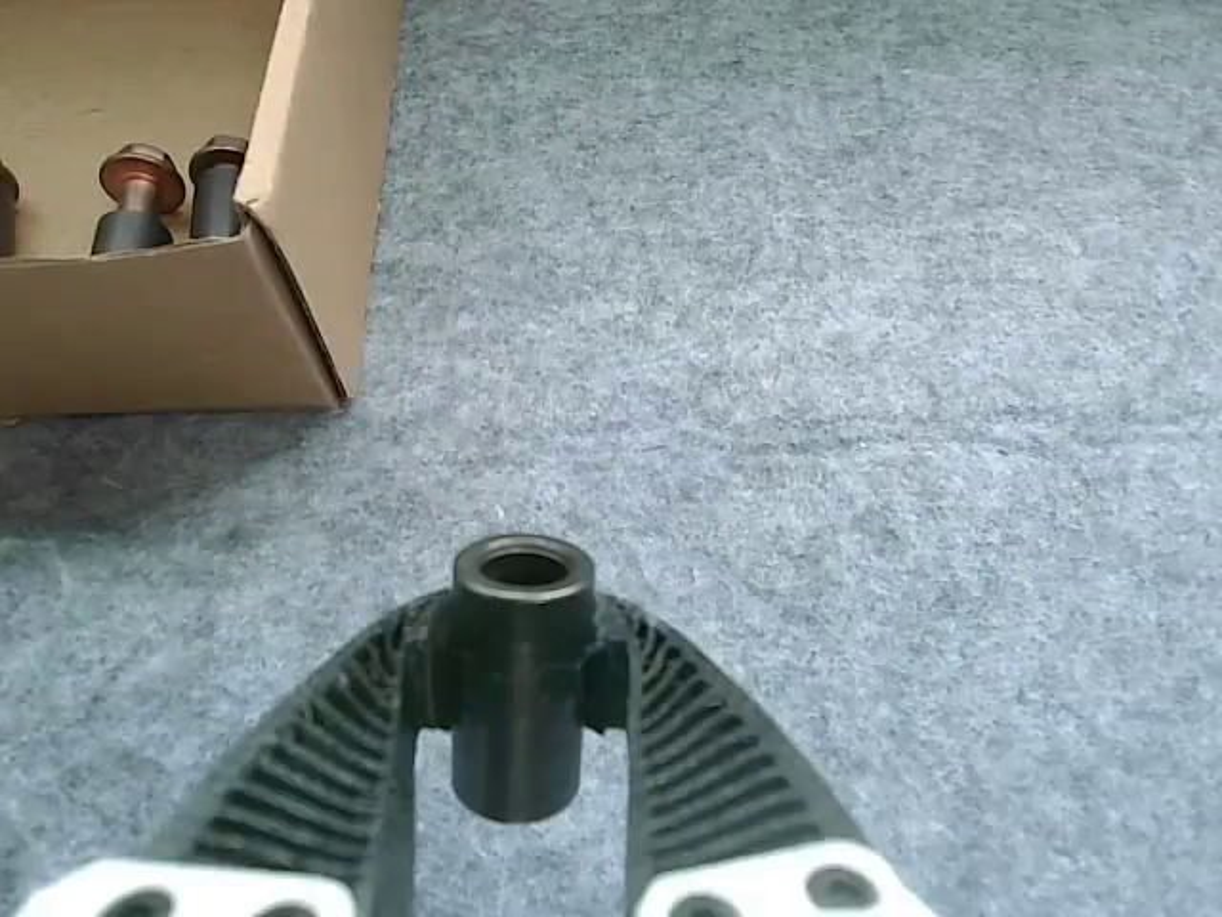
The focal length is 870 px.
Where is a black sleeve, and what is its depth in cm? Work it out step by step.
Pixel: (518, 707)
Opposite edges: (429, 677), (582, 680)
Apparent span = sqrt((582 - 429)^2 + (680 - 677)^2) = 153 px
Physical span: about 1.9 cm
Distance from the camera = focal length * physical span / apparent span = 870 * 1.9 / 153 = 10.8 cm
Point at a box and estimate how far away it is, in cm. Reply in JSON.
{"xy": [191, 342], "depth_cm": 17.3}
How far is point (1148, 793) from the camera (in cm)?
15.8
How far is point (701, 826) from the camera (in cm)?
8.2
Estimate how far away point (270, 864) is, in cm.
7.6
